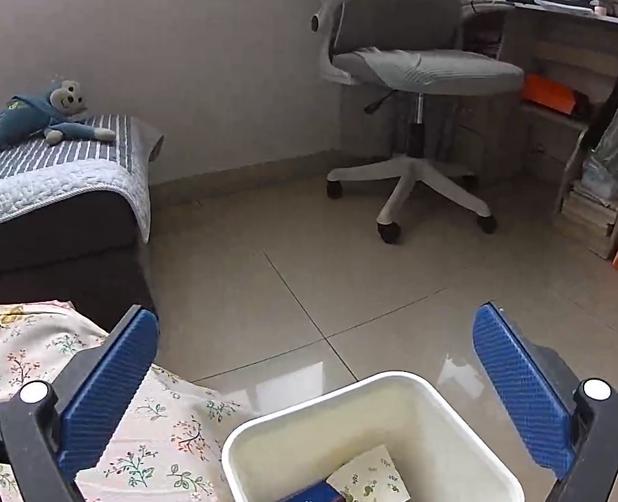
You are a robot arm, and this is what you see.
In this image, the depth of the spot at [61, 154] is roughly 63.8 cm.
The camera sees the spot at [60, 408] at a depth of 7.0 cm.
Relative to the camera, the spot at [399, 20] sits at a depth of 104.5 cm.
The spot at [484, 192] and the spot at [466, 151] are 17.2 cm apart.
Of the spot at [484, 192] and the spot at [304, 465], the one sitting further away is the spot at [484, 192].
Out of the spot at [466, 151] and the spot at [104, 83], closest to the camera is the spot at [104, 83].
